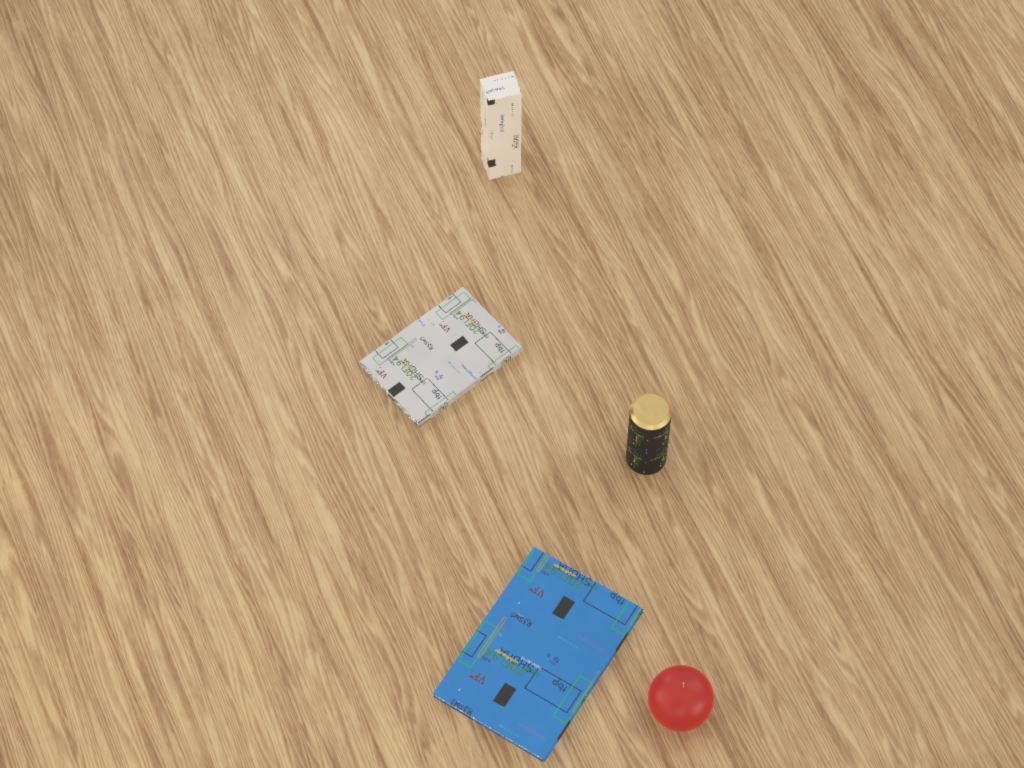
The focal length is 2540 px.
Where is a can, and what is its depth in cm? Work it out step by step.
Location: (648, 433)
Edges: (628, 432), (668, 435)
Apparent size = √((668 − 628)² + (435 − 432)²) = 40 px
True size ≈ 5.1 cm
Depth = focal length × true size ÷ apparent size = 2540 × 5.1 ÷ 40 = 323.9 cm
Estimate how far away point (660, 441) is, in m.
3.220
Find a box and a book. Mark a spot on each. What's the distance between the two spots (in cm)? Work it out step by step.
Box: pixel (501, 125), depth ≈ 341.6 cm
Book: pixel (538, 654), depth ≈ 316.5 cm
Difference across the image ≈ 68.7 cm
Depth difference = 341.6 − 316.5 = 25.1 cm
Total distance = √(difference across the image² + depth difference²) = √(68.7² + 25.1²) = 73.1 cm
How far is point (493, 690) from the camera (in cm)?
314.2
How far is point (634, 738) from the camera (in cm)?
312.3
